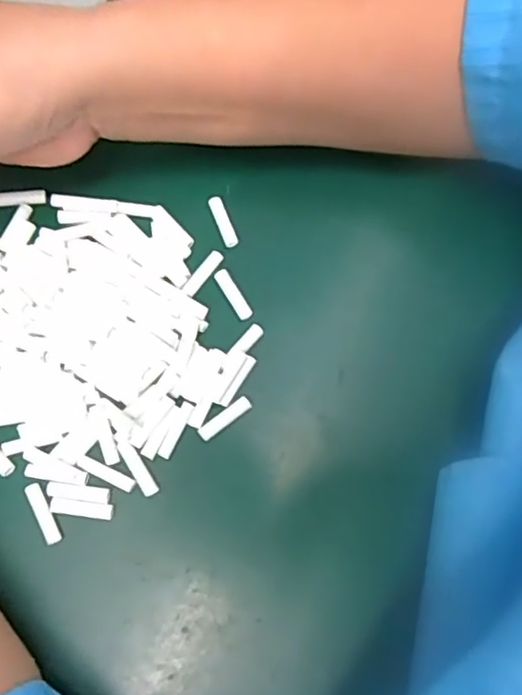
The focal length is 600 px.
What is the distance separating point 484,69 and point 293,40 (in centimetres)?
6.8

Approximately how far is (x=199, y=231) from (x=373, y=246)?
0.076 metres

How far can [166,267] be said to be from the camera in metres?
0.247

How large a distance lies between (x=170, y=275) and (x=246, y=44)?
0.292 feet

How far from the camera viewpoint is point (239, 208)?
26.0cm

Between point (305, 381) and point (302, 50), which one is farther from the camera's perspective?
point (305, 381)

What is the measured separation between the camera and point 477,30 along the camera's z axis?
217mm

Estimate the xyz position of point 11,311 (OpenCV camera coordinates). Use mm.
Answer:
(-100, -14, 232)

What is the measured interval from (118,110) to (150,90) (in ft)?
0.047

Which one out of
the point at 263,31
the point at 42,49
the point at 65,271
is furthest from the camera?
the point at 65,271

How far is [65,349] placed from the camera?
9.00 inches

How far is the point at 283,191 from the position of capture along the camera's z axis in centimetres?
26.5

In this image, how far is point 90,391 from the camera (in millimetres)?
225

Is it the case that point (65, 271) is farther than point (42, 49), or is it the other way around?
point (65, 271)

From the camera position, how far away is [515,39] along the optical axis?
0.211 metres

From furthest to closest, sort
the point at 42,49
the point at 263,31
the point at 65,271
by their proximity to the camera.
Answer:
the point at 65,271, the point at 263,31, the point at 42,49

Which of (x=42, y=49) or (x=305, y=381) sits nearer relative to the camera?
(x=42, y=49)

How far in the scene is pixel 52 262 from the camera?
242 mm

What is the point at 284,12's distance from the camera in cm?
21.6

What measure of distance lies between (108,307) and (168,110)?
78mm

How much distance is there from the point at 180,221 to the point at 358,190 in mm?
80

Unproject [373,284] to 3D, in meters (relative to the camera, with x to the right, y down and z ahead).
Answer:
(0.048, -0.027, 0.262)

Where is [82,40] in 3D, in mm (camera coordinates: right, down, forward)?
(-59, -101, 196)
